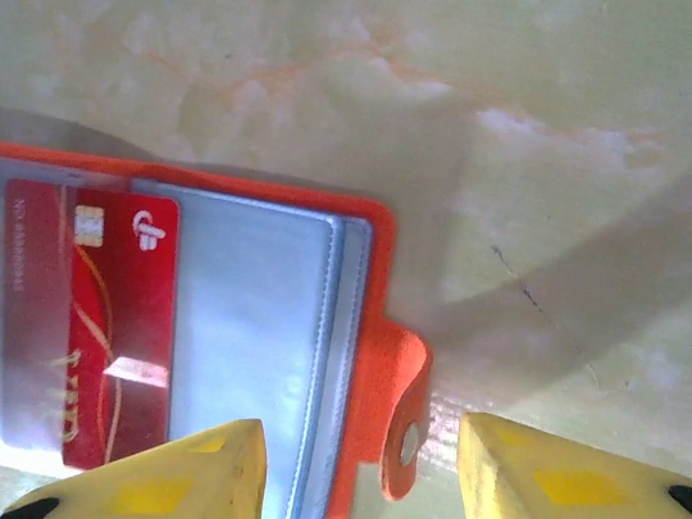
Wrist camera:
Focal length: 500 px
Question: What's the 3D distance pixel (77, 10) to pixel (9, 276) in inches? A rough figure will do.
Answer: 3

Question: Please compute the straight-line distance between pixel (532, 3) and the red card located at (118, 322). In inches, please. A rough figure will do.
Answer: 5

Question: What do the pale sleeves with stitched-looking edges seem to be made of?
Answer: They seem to be made of clear, flexible plastic.

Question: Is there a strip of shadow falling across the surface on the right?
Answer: Yes, a darker band of shadow runs across the surface on the right.

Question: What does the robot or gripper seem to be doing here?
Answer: It seems to be handling a card holder, perhaps putting a card in or taking one out.

